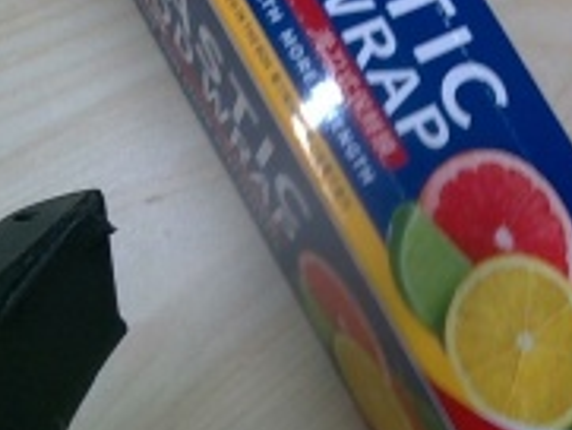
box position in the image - (428, 207)
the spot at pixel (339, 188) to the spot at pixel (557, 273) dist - 4.3 centimetres.
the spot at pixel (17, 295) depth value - 7.5 centimetres.
